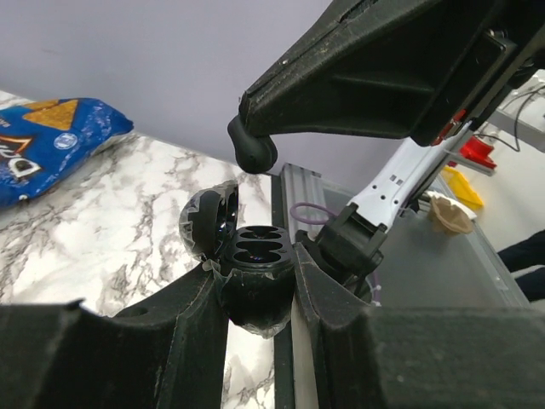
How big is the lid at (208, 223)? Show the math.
True span: about 2.1 cm
Edge pixels: (208, 188), (208, 259)
Apparent span = 259 - 188 = 71 px
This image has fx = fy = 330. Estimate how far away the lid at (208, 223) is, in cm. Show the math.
Depth = focal length * true span / apparent span = 330 * 2.1 / 71 = 9.8 cm
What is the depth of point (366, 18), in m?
0.114
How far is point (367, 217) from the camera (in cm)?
43.8
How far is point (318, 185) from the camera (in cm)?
74.6
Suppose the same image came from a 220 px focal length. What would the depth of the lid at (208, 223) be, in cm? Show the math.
Depth = focal length * true span / apparent span = 220 * 2.1 / 71 = 6.5 cm
